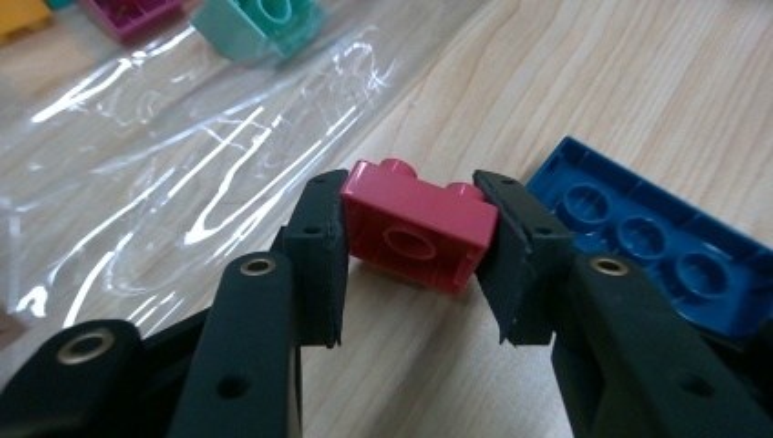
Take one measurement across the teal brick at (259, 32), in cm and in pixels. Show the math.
Real size ≈ 4.4 cm
Edge pixels: (201, 32), (316, 32)
Apparent size = 316 − 201 = 115 px
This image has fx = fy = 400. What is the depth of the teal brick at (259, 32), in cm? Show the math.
Depth = focal length × real size ÷ apparent size = 400 × 4.4 ÷ 115 = 15.3 cm
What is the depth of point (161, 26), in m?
0.16
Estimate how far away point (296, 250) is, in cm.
7.5
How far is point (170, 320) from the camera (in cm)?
10.7
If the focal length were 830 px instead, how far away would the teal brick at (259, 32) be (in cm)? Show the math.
Depth = focal length × real size ÷ apparent size = 830 × 4.4 ÷ 115 = 31.8 cm
